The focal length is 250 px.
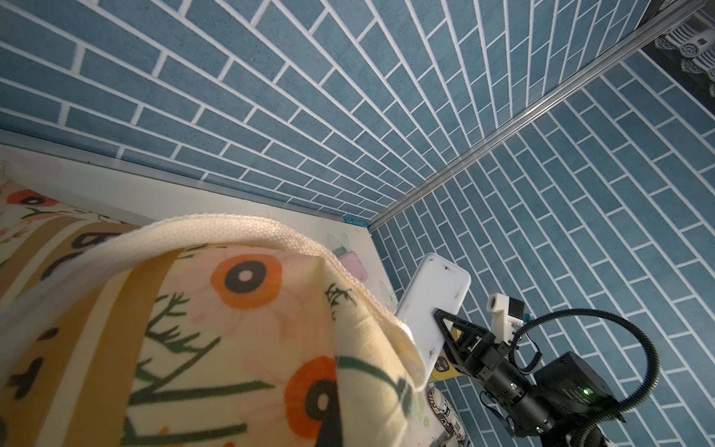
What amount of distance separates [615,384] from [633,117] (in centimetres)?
61.8

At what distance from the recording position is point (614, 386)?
615 mm

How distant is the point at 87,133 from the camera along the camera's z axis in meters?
0.338

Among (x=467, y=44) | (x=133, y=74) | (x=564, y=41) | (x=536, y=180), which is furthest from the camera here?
(x=536, y=180)

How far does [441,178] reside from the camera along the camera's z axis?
84.3 centimetres

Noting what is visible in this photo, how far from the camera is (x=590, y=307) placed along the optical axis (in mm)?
645

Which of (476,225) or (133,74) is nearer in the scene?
(133,74)

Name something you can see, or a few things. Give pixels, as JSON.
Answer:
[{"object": "strap", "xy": [232, 228]}]

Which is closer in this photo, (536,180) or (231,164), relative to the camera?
(231,164)

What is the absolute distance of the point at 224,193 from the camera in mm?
502

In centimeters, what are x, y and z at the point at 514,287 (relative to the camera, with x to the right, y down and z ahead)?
(48.6, 13.3, 73.6)

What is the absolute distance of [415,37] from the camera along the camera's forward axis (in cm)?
40.0

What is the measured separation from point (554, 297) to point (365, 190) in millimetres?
594

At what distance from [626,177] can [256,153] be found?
0.876m

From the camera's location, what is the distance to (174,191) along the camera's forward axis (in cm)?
40.8

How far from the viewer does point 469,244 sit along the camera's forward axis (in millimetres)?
807

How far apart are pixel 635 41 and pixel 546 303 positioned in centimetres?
63.1

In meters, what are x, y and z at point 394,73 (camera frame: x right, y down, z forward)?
(0.080, -0.274, 0.441)
